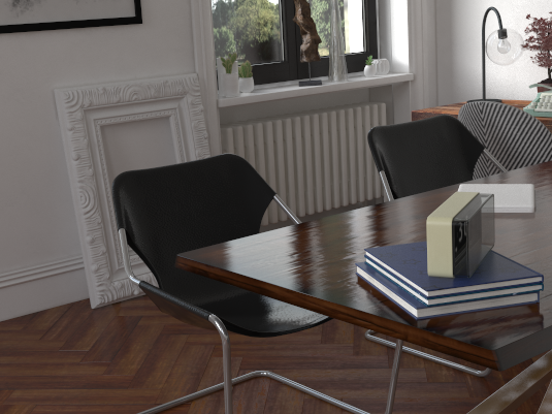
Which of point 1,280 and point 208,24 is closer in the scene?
point 1,280

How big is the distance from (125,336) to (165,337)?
186mm

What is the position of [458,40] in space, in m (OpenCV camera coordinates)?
(1.16, -1.06, 5.88)

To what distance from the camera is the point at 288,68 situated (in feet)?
18.3

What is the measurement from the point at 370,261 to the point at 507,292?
352 millimetres

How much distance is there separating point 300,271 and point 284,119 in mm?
3351

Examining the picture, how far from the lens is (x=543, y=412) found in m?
2.57

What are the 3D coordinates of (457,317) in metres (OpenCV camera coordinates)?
(0.35, 0.21, 1.80)

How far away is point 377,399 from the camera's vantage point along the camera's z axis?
324 cm

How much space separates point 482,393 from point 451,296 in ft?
5.12

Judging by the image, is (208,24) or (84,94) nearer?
(84,94)

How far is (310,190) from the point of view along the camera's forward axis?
18.5 feet

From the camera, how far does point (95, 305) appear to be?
4393 millimetres

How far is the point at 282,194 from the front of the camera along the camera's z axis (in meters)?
5.48

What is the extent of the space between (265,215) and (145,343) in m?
1.68

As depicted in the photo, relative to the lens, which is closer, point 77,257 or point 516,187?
point 516,187

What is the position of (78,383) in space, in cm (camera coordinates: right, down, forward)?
(-76, 68, 350)

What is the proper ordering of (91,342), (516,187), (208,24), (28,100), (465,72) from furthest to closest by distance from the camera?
(465,72)
(208,24)
(28,100)
(91,342)
(516,187)

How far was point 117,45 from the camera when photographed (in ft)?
14.8

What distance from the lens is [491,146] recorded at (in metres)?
4.23

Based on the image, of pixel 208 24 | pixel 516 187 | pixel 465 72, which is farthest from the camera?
pixel 465 72

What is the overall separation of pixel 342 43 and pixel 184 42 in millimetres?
1193

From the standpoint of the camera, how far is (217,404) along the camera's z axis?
3.26 metres
